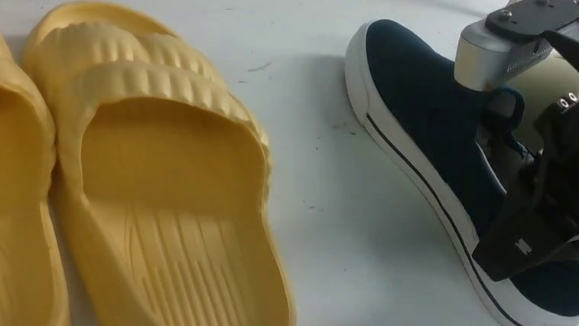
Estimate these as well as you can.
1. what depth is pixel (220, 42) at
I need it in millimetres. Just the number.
486
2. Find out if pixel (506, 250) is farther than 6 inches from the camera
yes
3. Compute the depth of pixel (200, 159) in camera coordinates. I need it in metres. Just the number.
0.376
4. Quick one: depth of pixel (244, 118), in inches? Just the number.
13.5
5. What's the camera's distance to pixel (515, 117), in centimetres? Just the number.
42.7
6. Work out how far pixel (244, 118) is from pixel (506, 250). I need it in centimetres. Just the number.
15.6
